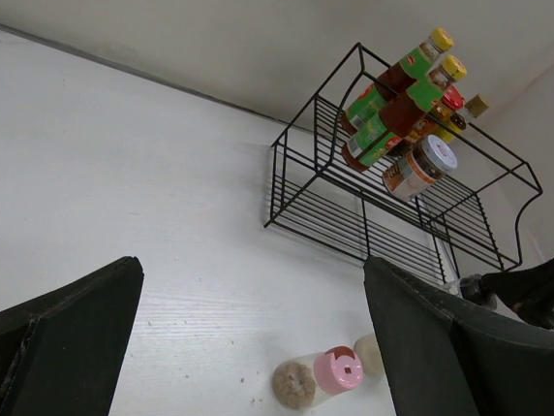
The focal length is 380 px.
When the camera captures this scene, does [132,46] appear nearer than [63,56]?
No

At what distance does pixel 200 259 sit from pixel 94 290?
408 mm

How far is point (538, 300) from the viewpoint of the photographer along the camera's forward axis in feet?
1.67

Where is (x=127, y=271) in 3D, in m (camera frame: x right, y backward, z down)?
(-0.053, -0.132, 0.022)

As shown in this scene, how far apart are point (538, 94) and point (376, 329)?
95.2 centimetres

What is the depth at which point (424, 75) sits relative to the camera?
52.7 centimetres

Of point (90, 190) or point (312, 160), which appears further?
point (312, 160)

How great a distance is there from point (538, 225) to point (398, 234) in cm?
30.0

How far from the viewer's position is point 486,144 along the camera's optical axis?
3.098 feet

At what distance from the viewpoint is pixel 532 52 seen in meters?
0.81

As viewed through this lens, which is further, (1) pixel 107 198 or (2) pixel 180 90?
(2) pixel 180 90

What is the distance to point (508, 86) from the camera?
2.903 feet

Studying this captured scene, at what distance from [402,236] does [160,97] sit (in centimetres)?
55.5

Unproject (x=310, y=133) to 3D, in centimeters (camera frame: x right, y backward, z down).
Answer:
(7.2, -82.7, -16.0)

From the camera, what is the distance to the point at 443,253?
871 millimetres

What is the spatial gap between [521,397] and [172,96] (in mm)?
667

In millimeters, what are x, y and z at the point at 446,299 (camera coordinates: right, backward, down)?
(44, -97, 23)

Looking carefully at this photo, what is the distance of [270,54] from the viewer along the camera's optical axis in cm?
68.6

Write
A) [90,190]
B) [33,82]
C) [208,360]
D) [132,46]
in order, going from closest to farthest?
1. [208,360]
2. [90,190]
3. [33,82]
4. [132,46]

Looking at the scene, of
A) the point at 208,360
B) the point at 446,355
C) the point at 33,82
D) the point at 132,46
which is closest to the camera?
the point at 446,355

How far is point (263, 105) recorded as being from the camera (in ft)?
2.56

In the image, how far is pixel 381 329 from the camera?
0.13 meters

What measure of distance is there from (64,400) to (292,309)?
1.561 ft
